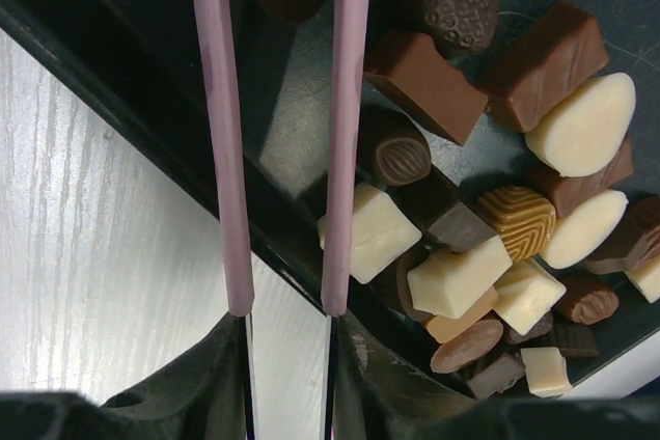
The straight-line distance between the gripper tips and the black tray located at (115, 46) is 90 mm.
